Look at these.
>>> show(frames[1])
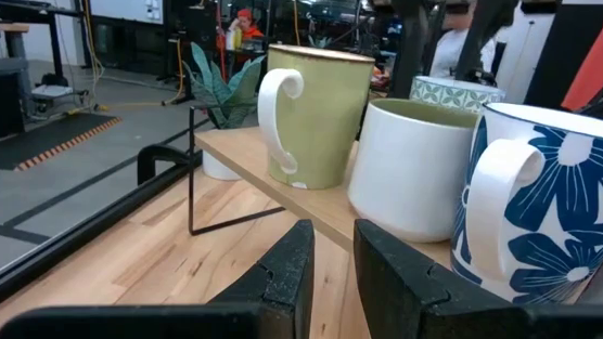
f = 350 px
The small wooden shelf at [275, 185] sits 1 foot from the camera.
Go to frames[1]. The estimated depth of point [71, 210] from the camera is 7 feet.
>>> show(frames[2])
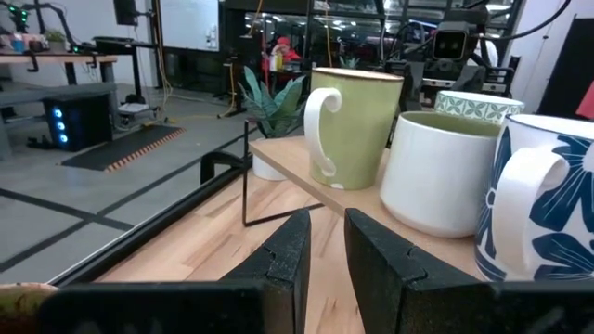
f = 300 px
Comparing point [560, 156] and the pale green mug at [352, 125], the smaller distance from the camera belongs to point [560, 156].
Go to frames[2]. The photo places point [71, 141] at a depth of 10 feet.
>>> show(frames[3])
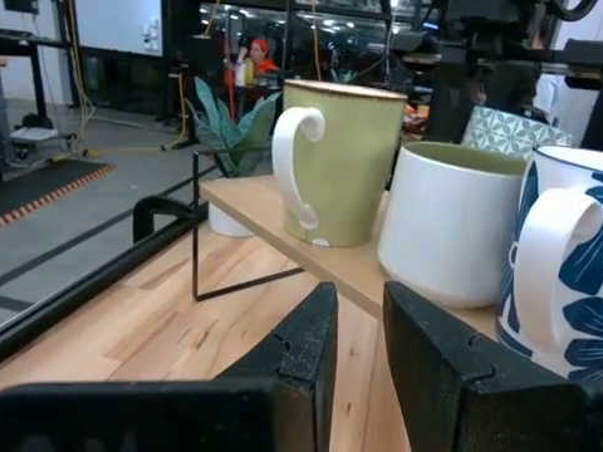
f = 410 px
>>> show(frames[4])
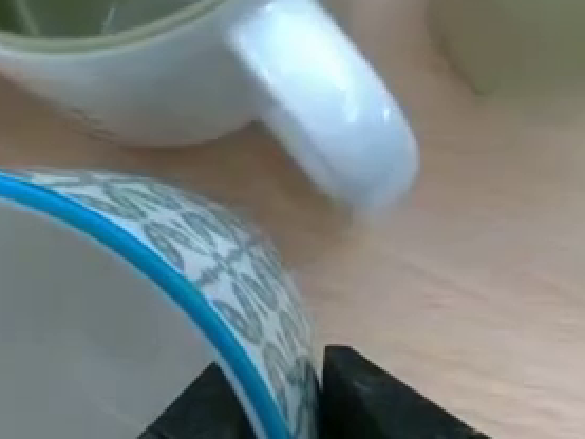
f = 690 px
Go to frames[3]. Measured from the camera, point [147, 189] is 12 feet away.
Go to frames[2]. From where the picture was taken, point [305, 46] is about 15 feet away.
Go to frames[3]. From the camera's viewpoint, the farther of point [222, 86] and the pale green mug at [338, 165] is point [222, 86].
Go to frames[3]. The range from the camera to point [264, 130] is 2 feet.
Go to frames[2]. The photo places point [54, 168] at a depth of 9 feet.
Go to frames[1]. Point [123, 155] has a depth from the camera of 10 feet.
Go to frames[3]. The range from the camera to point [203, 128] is 2 feet.
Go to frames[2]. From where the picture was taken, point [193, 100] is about 17 feet away.
